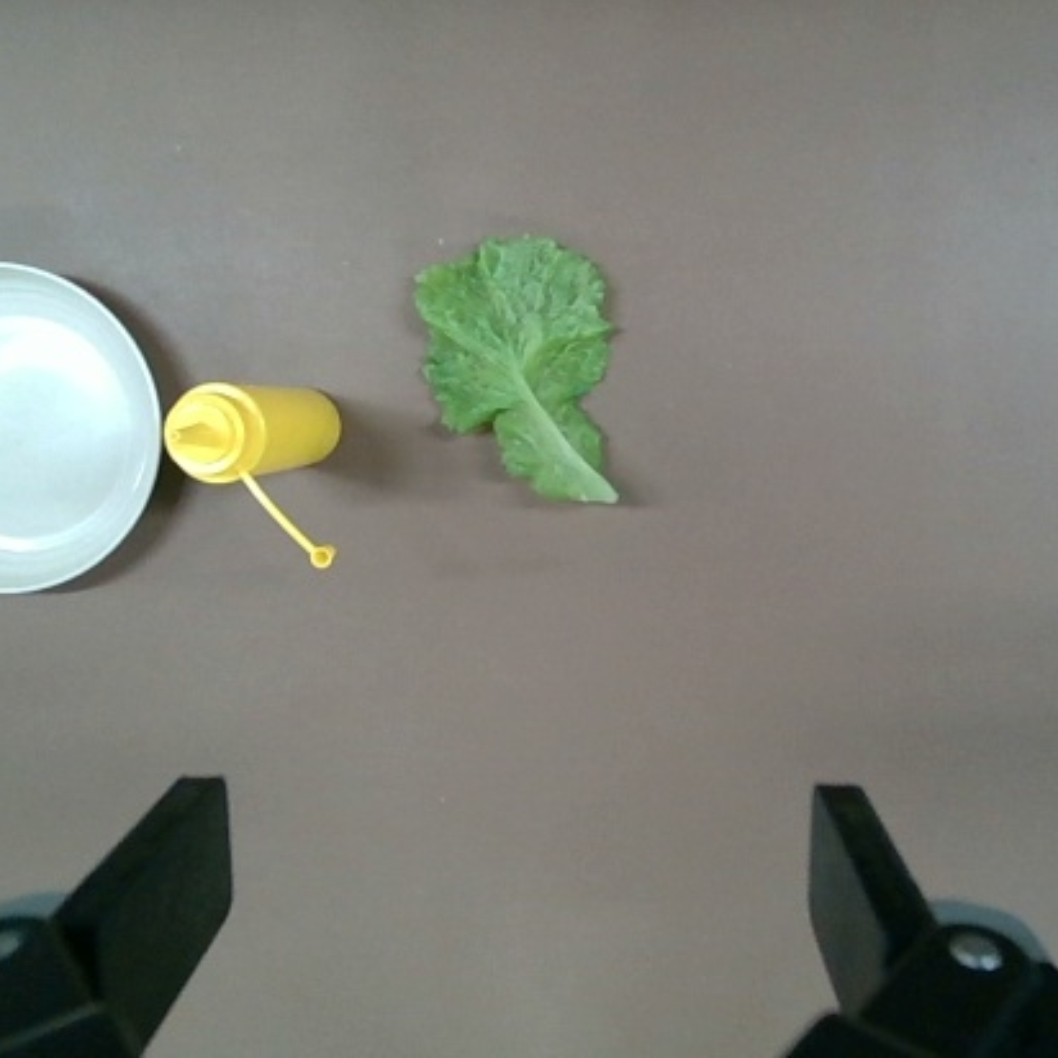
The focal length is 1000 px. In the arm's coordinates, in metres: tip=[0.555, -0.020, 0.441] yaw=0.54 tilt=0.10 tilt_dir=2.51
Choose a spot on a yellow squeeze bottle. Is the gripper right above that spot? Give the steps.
Yellow squeeze bottle: pixel (232, 430)
Going straight down, the gripper lands at: (598, 524)
Error right in the picture ~ -0.148 m
Error up in the picture ~ 0.062 m
Picture right, in the arm's axes = (cos(yaw), sin(yaw)) = (cos(0.54), sin(0.54)) = (0.858, 0.514)
Picture up, in the arm's axes = (-sin(yaw), cos(yaw)) = (-0.514, 0.858)
Move = error right * picture right + error up * picture up = -0.148 * (0.858, 0.514) + 0.062 * (-0.514, 0.858) = (-0.159, -0.023) m
New position = tip + move = (0.555, -0.020) + (-0.159, -0.023) = (0.396, -0.043) m
Length of the move = sqrt((-0.159)**2 + (-0.023)**2) = 0.161 m
Lined up (within 0.02 m)? 0.161 >= 0.02, so no
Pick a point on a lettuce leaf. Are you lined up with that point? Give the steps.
Lettuce leaf: pixel (517, 324)
Going straight down, the gripper lands at: (598, 524)
Error right in the picture ~ -0.046 m
Error up in the picture ~ 0.120 m
Picture right, in the arm's axes = (cos(yaw), sin(yaw)) = (cos(0.54), sin(0.54)) = (0.858, 0.514)
Picture up, in the arm's axes = (-sin(yaw), cos(yaw)) = (-0.514, 0.858)
Move = error right * picture right + error up * picture up = -0.046 * (0.858, 0.514) + 0.120 * (-0.514, 0.858) = (-0.101, 0.079) m
New position = tip + move = (0.555, -0.020) + (-0.101, 0.079) = (0.454, 0.059) m
Length of the move = sqrt((-0.101)**2 + 0.079**2) = 0.128 m
Lined up (within 0.02 m)? 0.128 >= 0.02, so no
